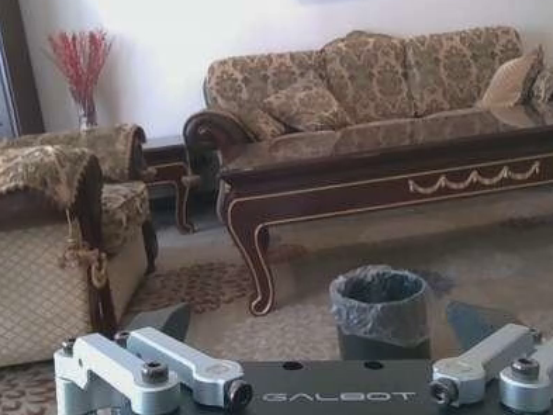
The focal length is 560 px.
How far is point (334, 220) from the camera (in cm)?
288.4
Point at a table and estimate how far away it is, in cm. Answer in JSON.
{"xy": [473, 142], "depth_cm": 180.7}
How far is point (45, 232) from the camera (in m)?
1.53
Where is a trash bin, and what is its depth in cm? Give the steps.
Position in the image: (382, 313)
Edge pixels: (332, 312), (429, 312)
Span in the image = 429 - 332 = 97 px
True span ≈ 21.6 cm
Distance = focal length × true span / span in the image = 560 × 21.6 / 97 = 124.7 cm
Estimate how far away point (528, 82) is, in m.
3.12
